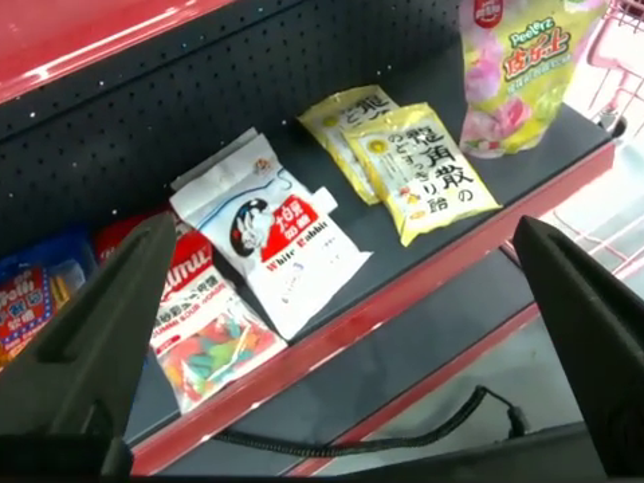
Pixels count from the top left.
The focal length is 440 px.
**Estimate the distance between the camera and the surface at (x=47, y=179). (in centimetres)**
51.1 cm

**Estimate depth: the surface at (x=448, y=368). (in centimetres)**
88.4 cm

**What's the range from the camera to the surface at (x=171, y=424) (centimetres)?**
45.4 cm

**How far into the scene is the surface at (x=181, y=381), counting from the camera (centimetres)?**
46.4 cm

